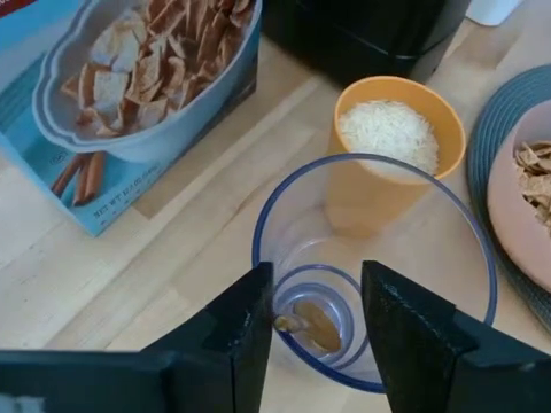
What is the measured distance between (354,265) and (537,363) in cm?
13.4

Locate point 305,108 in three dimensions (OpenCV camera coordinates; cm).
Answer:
(2.8, -9.1, 34.6)

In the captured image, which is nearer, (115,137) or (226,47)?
(115,137)

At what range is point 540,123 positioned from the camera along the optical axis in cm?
29.0

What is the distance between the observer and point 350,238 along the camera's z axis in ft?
0.557

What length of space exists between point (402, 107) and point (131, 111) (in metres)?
0.167

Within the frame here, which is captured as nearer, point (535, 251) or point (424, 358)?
point (424, 358)

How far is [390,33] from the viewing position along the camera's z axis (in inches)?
11.54

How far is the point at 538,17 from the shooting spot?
1.486ft

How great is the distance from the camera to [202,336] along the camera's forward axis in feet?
0.206

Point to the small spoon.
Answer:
(311, 328)

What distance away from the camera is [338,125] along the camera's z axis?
21.5 cm

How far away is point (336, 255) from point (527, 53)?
1.339 feet

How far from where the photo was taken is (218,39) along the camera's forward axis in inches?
9.57

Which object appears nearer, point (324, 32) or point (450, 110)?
point (450, 110)

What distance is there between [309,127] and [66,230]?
21.3cm

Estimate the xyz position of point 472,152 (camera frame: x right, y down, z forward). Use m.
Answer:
(0.181, -0.050, 0.338)

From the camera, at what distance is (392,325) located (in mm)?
81
